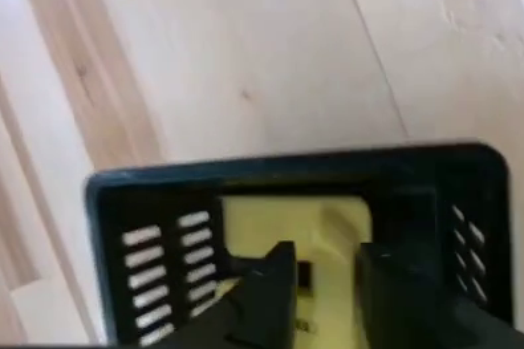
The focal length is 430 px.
depth of the yellow box at pixel (x=319, y=293)
In m, please. Just the number. 0.113
Which way should you move, and how far in each direction, so you point directly at the yellow box at pixel (x=319, y=293)? In m, please. Just the number. Count right and down as positive. (-0.002, +0.010)
